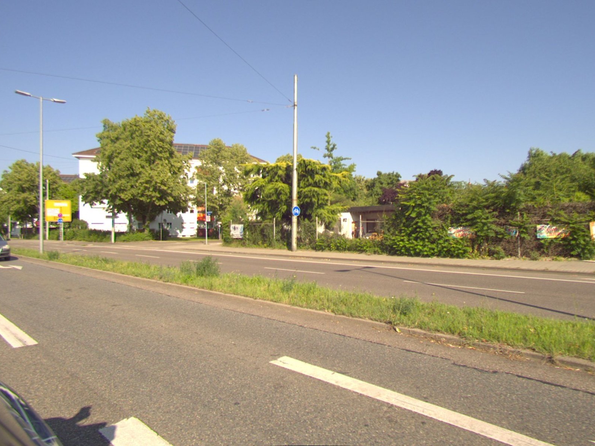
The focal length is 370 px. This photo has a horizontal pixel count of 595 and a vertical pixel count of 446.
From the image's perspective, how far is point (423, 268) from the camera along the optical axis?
1374 centimetres

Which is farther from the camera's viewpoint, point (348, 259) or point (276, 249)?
point (276, 249)

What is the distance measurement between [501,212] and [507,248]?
1.56m

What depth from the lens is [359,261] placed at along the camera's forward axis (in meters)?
17.6

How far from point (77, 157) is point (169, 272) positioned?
217 feet

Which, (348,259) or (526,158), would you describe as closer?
(348,259)

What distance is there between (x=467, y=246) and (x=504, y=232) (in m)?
1.65

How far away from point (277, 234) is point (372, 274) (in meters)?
14.8

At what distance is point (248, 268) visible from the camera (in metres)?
14.0

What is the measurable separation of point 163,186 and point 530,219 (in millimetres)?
36264

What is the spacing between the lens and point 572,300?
712cm

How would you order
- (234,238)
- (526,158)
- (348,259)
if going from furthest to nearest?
1. (526,158)
2. (234,238)
3. (348,259)

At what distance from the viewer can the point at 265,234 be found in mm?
27683

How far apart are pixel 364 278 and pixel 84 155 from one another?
67169mm

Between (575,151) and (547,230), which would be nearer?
(547,230)

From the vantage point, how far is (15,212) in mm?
65808

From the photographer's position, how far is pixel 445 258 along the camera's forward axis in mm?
16492

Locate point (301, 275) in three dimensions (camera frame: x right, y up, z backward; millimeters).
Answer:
(132, -1561, -11369)

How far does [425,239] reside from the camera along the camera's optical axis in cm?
1792

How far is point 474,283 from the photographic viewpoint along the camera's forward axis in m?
9.52

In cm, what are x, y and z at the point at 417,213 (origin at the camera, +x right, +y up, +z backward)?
(588, 45, -1790)

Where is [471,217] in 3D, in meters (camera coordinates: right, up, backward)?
(8.19, 0.22, -17.11)

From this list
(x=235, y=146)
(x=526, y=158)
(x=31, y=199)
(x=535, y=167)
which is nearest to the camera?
(x=535, y=167)
